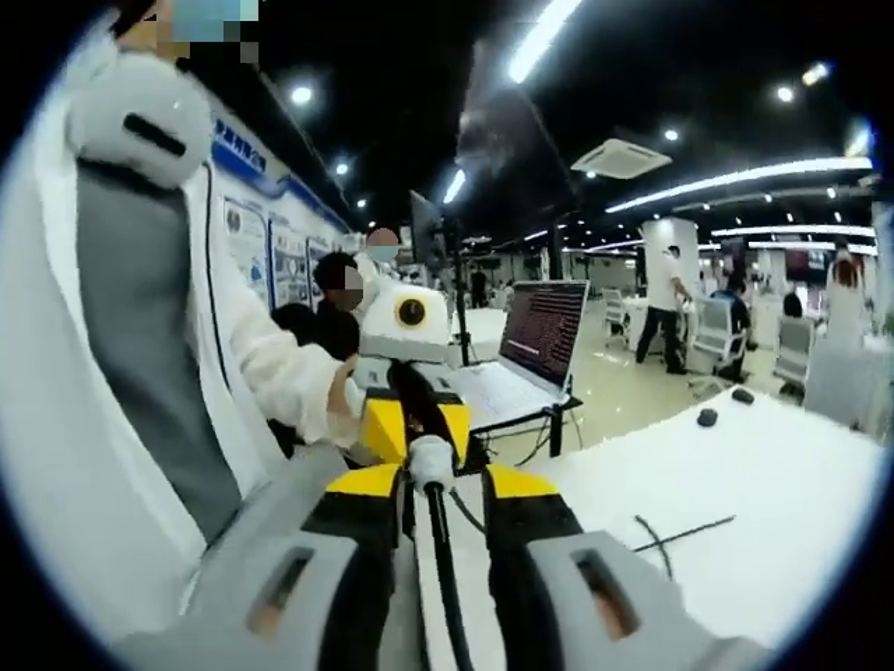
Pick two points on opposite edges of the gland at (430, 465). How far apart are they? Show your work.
Physical span ≈ 2.0 cm
Opposite edges: (409, 465), (453, 465)
Apparent span = 453 - 409 = 44 px
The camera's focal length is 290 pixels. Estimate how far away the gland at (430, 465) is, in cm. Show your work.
Distance = focal length × physical span / apparent span = 290 × 2.0 / 44 = 13.2 cm
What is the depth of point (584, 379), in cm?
312.8
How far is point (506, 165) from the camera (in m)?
0.53
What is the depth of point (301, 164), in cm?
283.4
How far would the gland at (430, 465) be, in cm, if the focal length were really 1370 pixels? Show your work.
Distance = focal length × physical span / apparent span = 1370 × 2.0 / 44 = 62.3 cm
